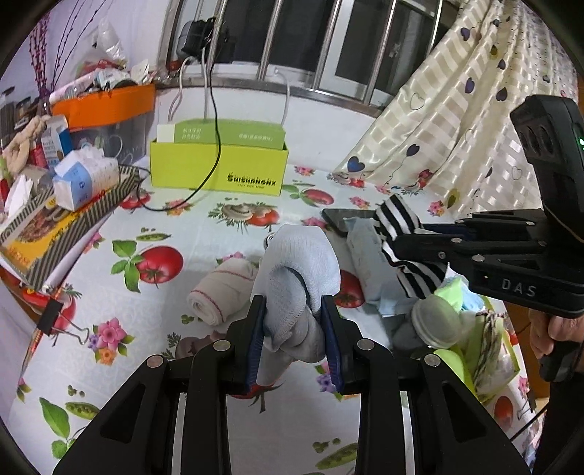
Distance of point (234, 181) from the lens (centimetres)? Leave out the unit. 41.1
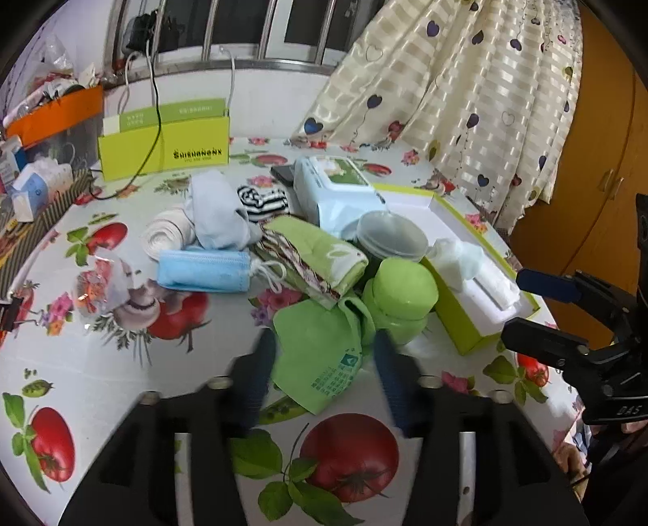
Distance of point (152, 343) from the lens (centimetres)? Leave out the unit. 15.9
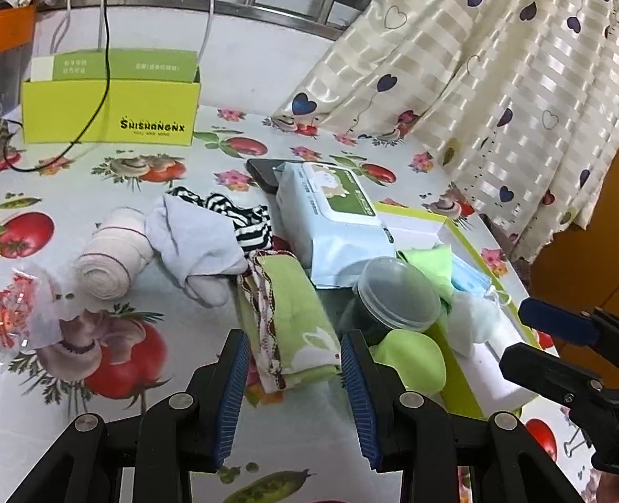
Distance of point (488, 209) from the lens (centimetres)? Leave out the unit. 85.5
